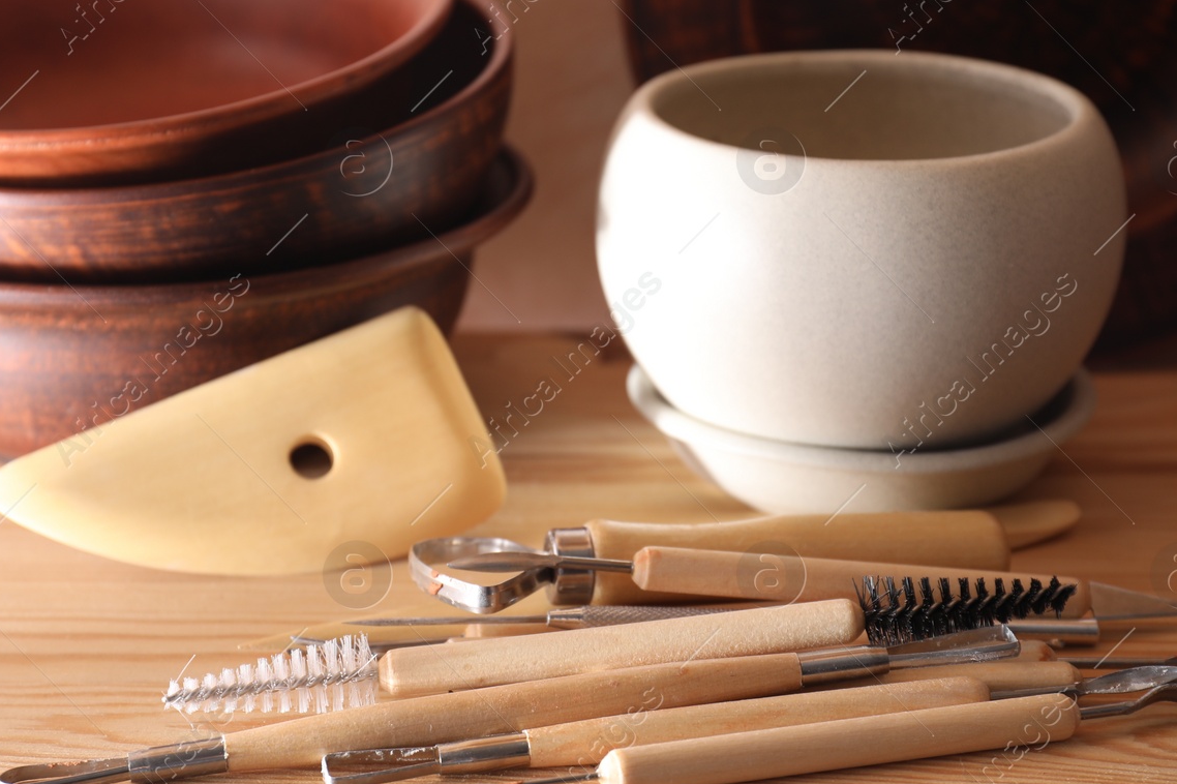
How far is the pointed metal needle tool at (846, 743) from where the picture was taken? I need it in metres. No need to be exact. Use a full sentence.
The estimated depth of the pointed metal needle tool at (846, 743) from the camera is 0.37 m.
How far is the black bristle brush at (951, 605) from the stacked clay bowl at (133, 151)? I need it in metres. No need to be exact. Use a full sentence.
The black bristle brush at (951, 605) and the stacked clay bowl at (133, 151) sit about 0.20 m from each other.
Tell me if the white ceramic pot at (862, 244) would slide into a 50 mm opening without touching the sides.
no
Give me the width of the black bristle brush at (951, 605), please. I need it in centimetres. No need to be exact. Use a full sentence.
The black bristle brush at (951, 605) is roughly 1 cm across.
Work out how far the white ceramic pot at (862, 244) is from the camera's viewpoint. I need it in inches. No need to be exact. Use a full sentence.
The white ceramic pot at (862, 244) lies at roughly 16 in from the camera.
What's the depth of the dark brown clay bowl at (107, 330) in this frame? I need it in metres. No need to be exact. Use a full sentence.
Measured from the camera, the dark brown clay bowl at (107, 330) is 0.45 m away.
